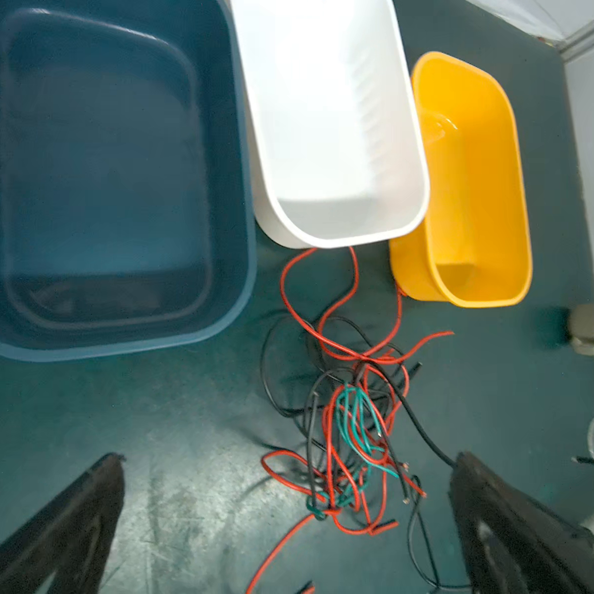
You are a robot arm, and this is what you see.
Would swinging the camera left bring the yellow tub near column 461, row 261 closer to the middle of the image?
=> no
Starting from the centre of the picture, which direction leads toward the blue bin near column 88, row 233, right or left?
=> left
